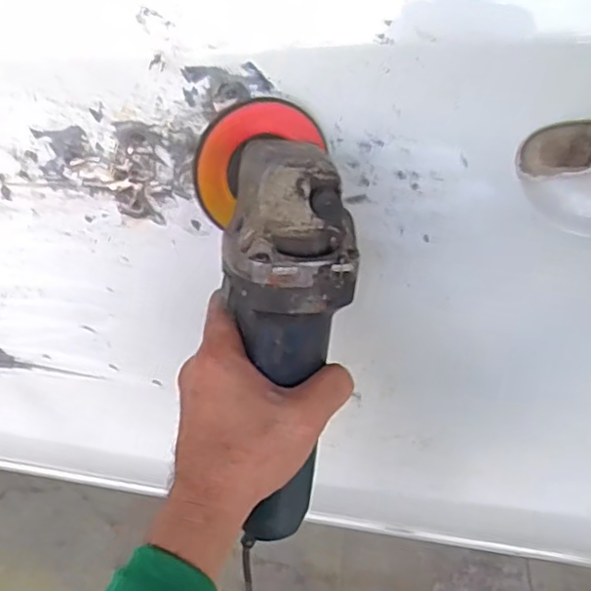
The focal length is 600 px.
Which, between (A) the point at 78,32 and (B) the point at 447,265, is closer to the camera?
(A) the point at 78,32

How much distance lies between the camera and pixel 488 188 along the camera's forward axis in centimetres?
40.5

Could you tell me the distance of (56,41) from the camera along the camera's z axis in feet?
1.302

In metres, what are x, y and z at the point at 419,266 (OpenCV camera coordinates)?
(0.092, -0.021, 0.445)

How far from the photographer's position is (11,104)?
0.424m

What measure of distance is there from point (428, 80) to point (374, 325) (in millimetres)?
195

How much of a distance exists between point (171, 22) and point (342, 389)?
0.252m

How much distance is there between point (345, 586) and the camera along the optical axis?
0.957 meters

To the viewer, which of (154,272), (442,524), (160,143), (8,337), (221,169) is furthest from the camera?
(442,524)

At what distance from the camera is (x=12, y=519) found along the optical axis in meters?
1.003

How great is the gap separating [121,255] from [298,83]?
20.2 centimetres

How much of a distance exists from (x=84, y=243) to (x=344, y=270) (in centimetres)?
24.9

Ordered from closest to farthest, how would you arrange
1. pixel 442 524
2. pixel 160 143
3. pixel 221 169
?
pixel 221 169 < pixel 160 143 < pixel 442 524

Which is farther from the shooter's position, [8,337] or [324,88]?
[8,337]

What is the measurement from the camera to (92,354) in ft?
1.901

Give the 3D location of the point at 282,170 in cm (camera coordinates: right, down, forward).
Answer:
(-0.7, -6.8, 32.5)

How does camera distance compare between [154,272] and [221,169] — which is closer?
[221,169]

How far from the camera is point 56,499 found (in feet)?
3.378

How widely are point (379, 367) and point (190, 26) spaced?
0.304m

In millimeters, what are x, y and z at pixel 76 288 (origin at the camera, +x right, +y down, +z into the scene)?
(-191, -6, 522)

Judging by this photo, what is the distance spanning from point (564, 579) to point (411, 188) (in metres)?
0.870

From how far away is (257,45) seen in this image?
374mm

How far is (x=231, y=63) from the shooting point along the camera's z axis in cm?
38.3
